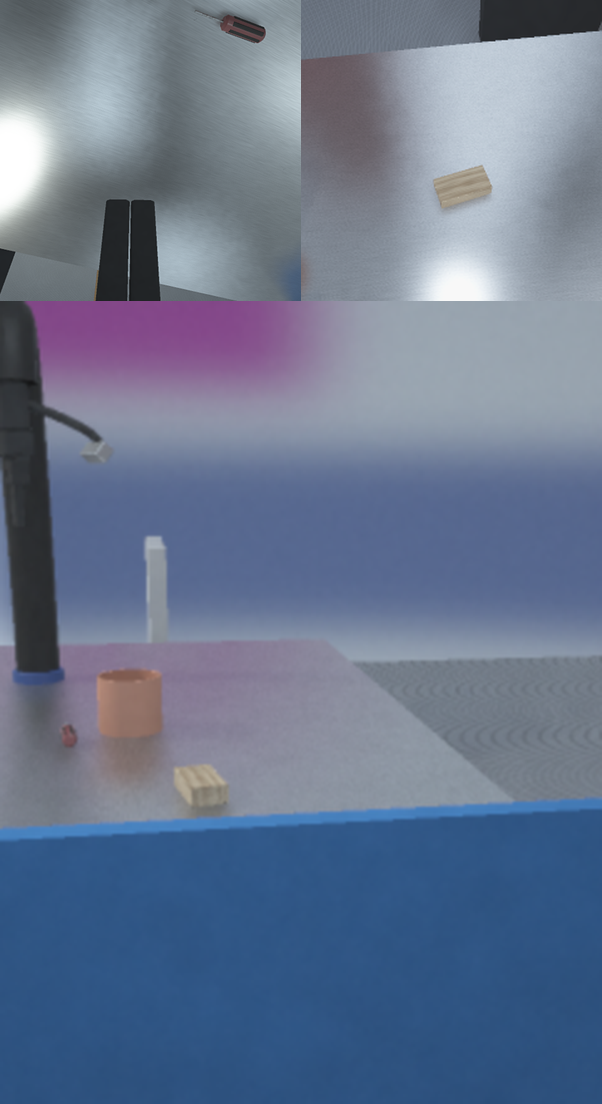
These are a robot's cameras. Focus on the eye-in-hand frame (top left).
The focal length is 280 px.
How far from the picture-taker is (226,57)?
15.43 inches

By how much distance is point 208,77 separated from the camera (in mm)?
409

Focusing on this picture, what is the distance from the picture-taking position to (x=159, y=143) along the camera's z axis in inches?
19.01

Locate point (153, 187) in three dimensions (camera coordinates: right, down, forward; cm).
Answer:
(0.7, 7.2, 55.1)

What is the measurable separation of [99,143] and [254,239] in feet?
1.477

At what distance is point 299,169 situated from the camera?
0.535 meters

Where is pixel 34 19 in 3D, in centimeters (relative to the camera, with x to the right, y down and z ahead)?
(-14.6, -16.6, 34.7)

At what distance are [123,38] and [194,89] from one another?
12.8 centimetres

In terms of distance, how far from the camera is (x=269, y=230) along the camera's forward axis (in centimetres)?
65.6

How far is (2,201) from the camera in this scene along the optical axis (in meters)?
0.562

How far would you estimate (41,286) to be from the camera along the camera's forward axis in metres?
2.315

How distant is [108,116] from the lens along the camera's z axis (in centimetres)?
44.3

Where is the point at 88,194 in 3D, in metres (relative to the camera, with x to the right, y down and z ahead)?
(-0.125, 0.089, 0.558)

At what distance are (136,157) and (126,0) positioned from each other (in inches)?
9.98

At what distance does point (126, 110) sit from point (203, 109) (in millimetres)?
121

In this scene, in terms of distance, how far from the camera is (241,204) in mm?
594
